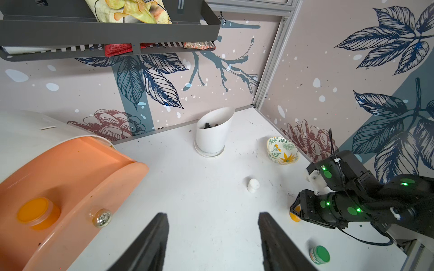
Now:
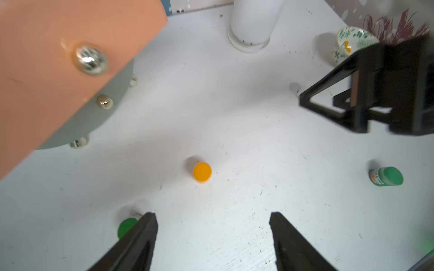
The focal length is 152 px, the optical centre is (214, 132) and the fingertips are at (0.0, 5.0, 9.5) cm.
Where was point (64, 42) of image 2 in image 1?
[91, 212]
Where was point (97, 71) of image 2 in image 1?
[104, 224]
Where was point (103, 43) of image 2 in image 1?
[111, 204]
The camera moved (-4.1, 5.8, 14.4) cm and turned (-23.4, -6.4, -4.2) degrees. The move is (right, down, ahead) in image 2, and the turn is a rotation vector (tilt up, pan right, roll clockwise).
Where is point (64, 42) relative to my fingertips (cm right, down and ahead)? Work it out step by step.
Match in image 1: (91, 212)
Lens distortion: small, but non-square pixels can throw off triangulation
Depth ≈ 10.6 cm
Right of the camera ≈ -10.5 cm
Down from the camera ≈ -5.9 cm
Offset = (right, down, depth) − fingertips = (-10.5, -5.9, 10.6) − (0.0, 5.0, 9.5) = (-10.5, -10.9, 1.1) cm
Between the fingers? no
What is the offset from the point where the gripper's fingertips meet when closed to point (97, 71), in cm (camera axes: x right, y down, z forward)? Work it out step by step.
Match in image 1: (104, 224)
Lens distortion: small, but non-square pixels can throw off triangulation
Depth ≈ 12.0 cm
Right of the camera ≈ -9.2 cm
Down from the camera ≈ -4.5 cm
Offset = (right, down, depth) − fingertips = (-9.2, -4.5, 12.0) − (0.0, 5.0, 9.5) = (-9.2, -9.5, 2.5) cm
Between the fingers? no
